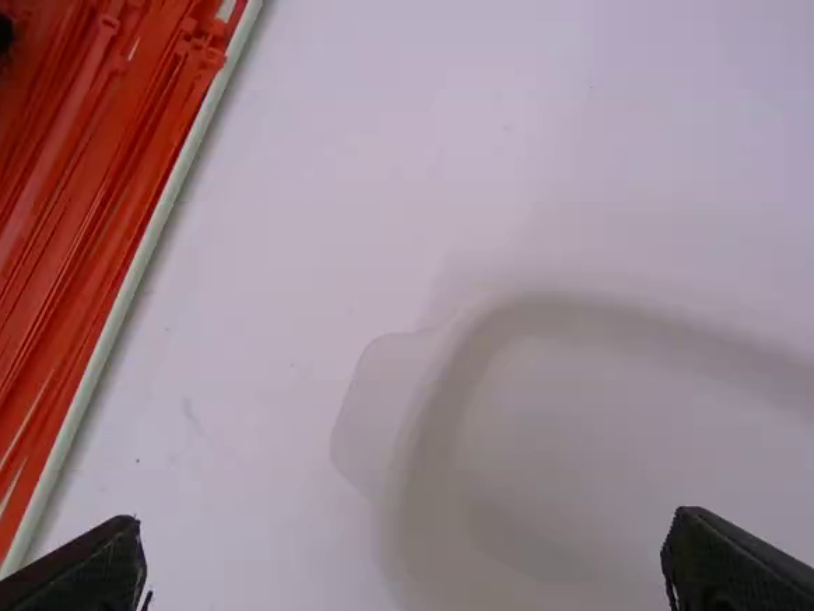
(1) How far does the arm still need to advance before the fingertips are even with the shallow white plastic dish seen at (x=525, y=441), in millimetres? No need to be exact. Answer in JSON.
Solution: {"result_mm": 120}
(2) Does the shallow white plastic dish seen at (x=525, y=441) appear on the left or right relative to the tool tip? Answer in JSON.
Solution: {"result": "right"}
